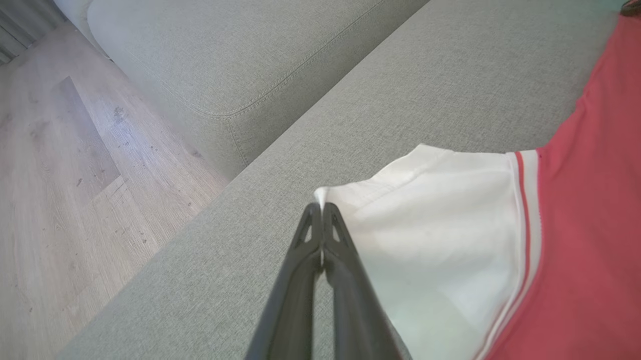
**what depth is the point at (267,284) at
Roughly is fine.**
18 centimetres

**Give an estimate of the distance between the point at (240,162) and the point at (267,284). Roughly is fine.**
26 centimetres

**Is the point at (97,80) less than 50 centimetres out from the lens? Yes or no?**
no

